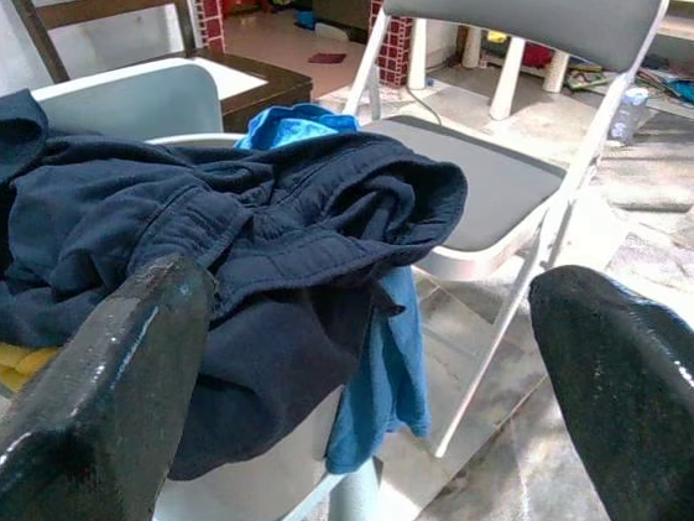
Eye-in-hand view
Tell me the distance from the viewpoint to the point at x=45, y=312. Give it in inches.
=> Close to 9.5 inches.
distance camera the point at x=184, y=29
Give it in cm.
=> Roughly 118.4 centimeters from the viewpoint.
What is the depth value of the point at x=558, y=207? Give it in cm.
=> I'd say 74.5 centimeters.
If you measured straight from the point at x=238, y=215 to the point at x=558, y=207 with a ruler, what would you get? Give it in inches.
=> Somewhere around 23.2 inches.
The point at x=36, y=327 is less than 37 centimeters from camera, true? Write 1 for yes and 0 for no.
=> 1
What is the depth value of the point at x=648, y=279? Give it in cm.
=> Looks like 121.7 centimeters.
